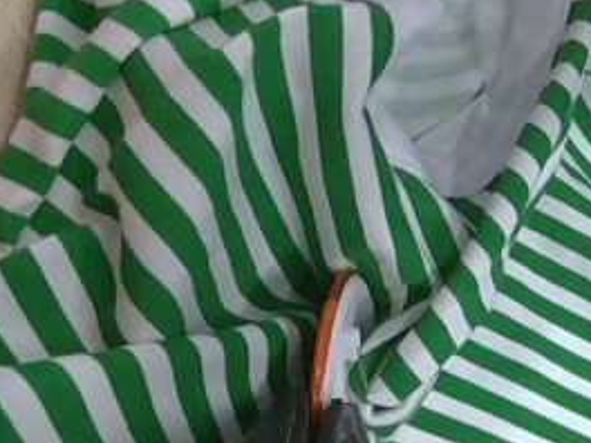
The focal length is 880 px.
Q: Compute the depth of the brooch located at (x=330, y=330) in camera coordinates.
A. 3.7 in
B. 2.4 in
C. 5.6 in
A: C
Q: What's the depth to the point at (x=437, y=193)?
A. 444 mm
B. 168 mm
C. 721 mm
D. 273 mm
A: B
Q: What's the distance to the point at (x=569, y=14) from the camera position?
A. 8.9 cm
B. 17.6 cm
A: B
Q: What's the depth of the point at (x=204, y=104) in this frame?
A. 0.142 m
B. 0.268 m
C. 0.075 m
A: A
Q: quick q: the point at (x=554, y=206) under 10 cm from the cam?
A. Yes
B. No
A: B
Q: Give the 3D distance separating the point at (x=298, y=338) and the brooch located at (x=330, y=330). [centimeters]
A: 0.8 cm
